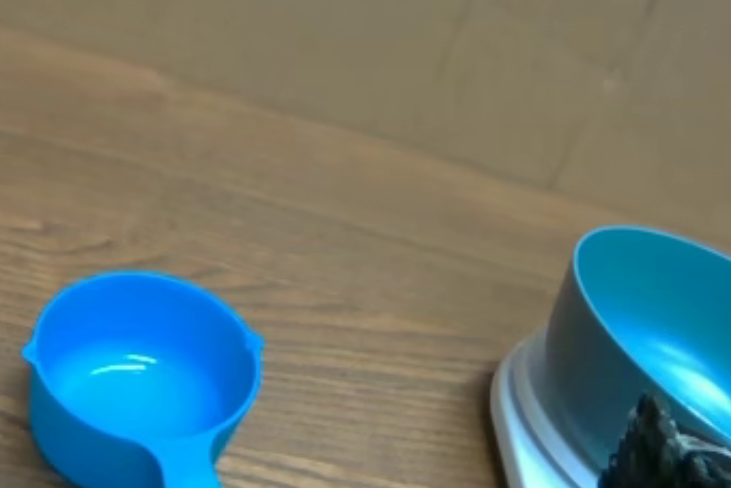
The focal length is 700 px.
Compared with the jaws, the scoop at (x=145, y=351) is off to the left.
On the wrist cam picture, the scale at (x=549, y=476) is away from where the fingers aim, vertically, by 178 mm down.
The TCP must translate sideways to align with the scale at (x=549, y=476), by 114 mm to the right.
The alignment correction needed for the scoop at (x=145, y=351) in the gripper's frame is 67 mm to the left and 124 mm down.
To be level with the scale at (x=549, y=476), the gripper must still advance 156 mm.
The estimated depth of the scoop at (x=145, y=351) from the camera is 310 mm.
